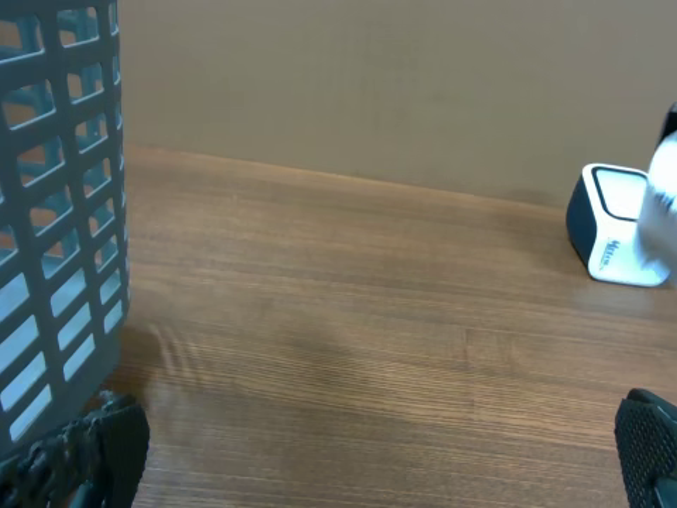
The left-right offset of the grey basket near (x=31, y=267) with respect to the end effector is 146mm to the left.
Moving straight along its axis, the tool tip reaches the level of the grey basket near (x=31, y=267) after 95mm.
